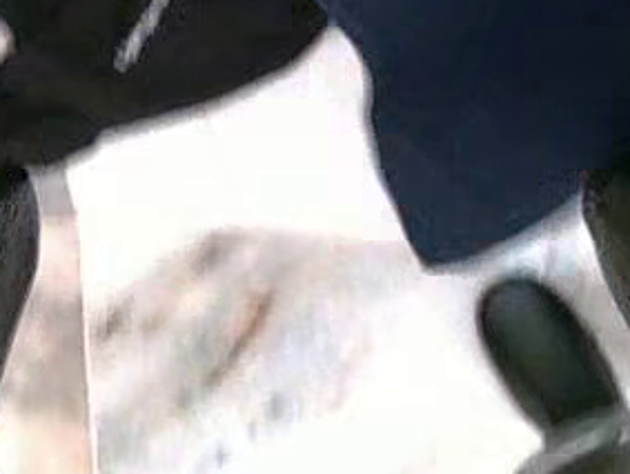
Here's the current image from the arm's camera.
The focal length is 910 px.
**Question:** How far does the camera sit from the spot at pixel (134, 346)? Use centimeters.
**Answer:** The camera is 72 cm from the spot at pixel (134, 346).

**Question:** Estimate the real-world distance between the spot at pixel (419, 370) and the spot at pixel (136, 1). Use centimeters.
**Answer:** Roughly 35 cm in a straight line.

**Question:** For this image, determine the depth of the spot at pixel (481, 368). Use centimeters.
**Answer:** About 69 cm.

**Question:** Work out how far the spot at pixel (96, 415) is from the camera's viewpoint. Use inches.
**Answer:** Looks like 29 in.

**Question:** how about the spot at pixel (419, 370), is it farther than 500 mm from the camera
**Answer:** Yes.

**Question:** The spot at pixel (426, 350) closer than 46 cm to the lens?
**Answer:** No.

